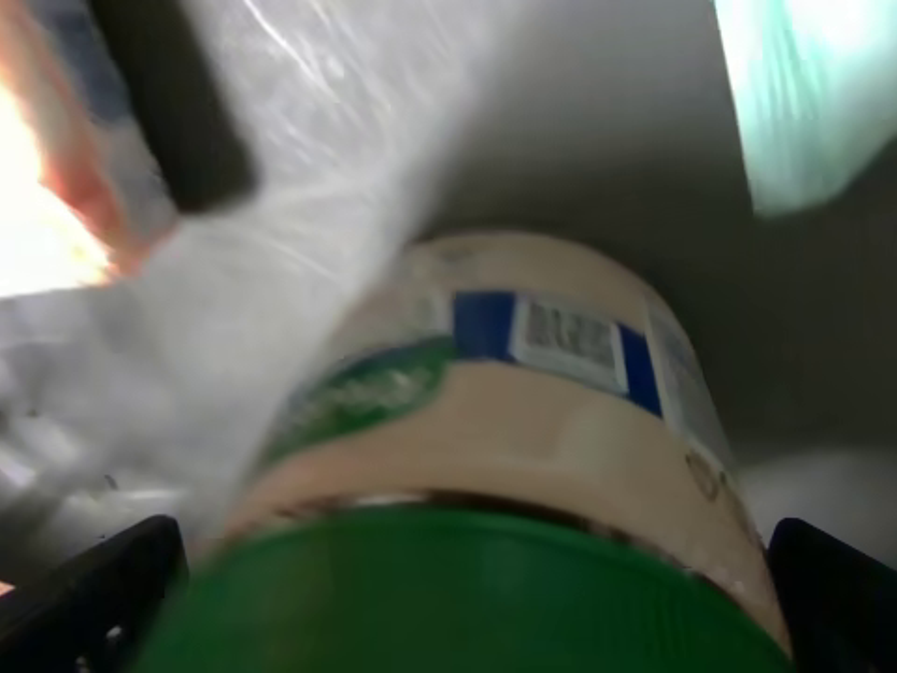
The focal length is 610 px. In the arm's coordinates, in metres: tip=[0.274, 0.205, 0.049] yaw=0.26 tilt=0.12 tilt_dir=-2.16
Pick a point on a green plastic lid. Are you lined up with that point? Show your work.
Green plastic lid: at (483, 599)
Spot straight below the gripper: (478, 424)
Gap right in the picture ≈ 0.005 m
Gap up in the picture ≈ 0.035 m, ignoring height (the point only appears below the landing spot because of the viewpoint)
Picture right, in the arm's axes = (cos(yaw), sin(yaw)) = (cos(0.26), sin(0.26)) = (0.966, 0.257)
Picture up, in the arm's axes = (-sin(yaw), cos(yaw)) = (-0.257, 0.966)
Move = gap right · picture right + gap up · picture up = 0.005 · (0.966, 0.257) + 0.035 · (-0.257, 0.966) = (-0.004, 0.035) m
New position = tip + move = (0.274, 0.205) + (-0.004, 0.035) = (0.270, 0.240) m
Distance to move = √((-0.004)² + 0.035²) = 0.035 m
Lined up (within 0.02 m)? 0.035 ≥ 0.02, so no
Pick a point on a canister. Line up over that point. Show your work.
Canister: at (520, 421)
Spot straight below the gripper: (478, 424)
Gap right in the picture ≈ 0.007 m
Gap up in the picture ≈ 0.039 m
Picture right, in the arm's axes = (cos(yaw), sin(yaw)) = (cos(0.26), sin(0.26)) = (0.966, 0.257)
Picture up, in the arm's axes = (-sin(yaw), cos(yaw)) = (-0.257, 0.966)
Move = gap right · picture right + gap up · picture up = 0.007 · (0.966, 0.257) + 0.039 · (-0.257, 0.966) = (-0.003, 0.039) m
New position = tip + move = (0.274, 0.205) + (-0.003, 0.039) = (0.271, 0.244) m
Distance to move = √((-0.003)² + 0.039²) = 0.039 m
Lined up before the move (within 0.02 m)? 0.039 ≥ 0.02, so no
